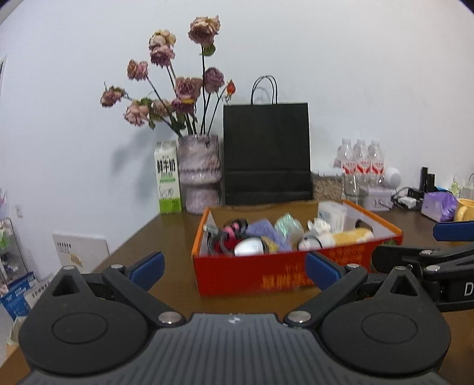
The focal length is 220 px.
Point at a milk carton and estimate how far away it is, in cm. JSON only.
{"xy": [165, 151], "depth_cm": 66.5}
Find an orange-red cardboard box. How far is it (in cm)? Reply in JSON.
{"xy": [221, 274], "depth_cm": 27.7}
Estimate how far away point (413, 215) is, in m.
0.53
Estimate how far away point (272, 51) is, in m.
0.64
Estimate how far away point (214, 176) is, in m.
0.66
